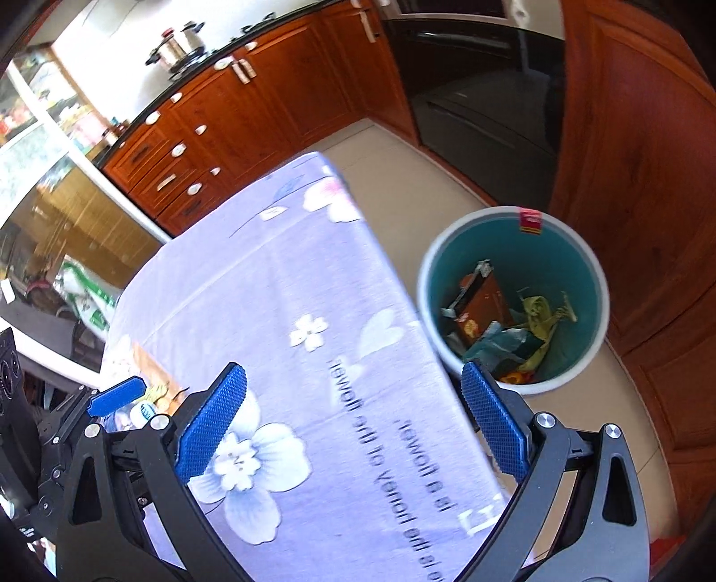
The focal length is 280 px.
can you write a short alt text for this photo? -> a gripper reaches over a table with a purple floral cloth in a kitchen with reddish wood cabinets.
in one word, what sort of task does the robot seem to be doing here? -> cleaning
i need the depth for the spot at 581,304
Give it in cm. Digits only. -> 26.2
Checking: how far is the spot at 275,482 from my camera right now, in cm? Digits only. -> 19.7
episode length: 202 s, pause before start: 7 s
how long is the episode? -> the episode is 202 s long.
Is the distance from the camera to the point at 484,297 greater than the distance to the teal trash bin at 581,269? Return a boolean. -> True
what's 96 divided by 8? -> it's 12
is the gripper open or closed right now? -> it's open
